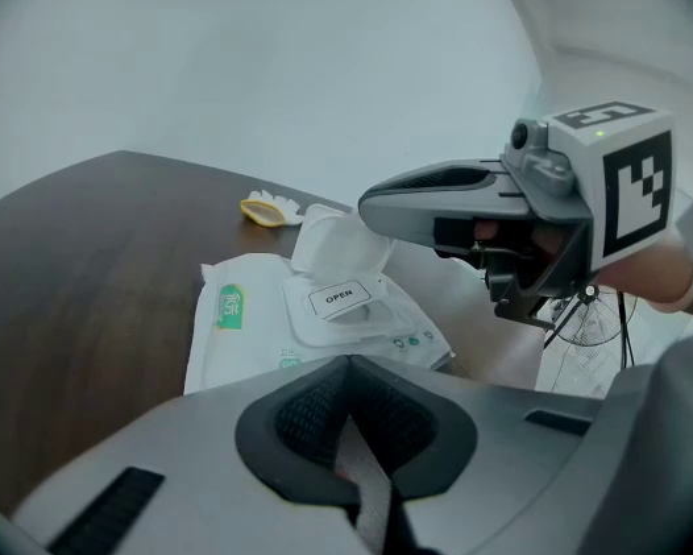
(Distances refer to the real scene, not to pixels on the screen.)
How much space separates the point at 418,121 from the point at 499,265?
96.3 centimetres

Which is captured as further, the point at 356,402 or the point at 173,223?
the point at 173,223

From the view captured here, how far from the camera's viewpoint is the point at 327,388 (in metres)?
0.09

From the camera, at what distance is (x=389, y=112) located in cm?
66.0

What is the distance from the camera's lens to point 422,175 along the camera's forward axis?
0.429 ft

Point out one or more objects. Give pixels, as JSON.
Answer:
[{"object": "sticker marked OPEN", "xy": [340, 298]}]

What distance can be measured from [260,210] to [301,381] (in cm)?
29.2

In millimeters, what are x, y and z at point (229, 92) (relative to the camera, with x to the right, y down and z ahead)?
(-357, -548, 406)

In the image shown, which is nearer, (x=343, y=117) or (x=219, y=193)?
(x=219, y=193)

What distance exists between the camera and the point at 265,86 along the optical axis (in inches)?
17.21

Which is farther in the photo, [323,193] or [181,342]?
[323,193]

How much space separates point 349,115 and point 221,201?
23.53 inches

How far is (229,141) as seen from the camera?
497 mm

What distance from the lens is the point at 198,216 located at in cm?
24.5

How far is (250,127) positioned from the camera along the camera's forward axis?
1.639 feet

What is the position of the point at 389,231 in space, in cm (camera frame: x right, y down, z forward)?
(2.8, -3.0, 12.7)

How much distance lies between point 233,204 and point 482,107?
1.47 meters

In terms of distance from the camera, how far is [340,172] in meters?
0.74
